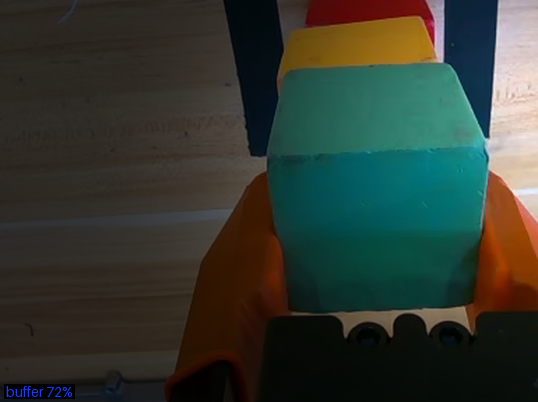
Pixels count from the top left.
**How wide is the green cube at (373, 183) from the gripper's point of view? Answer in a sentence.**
The real-world width of the green cube at (373, 183) is close to 4.2 cm.

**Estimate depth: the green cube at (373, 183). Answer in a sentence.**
Along the camera's viewing axis, the green cube at (373, 183) is 10.5 cm out.

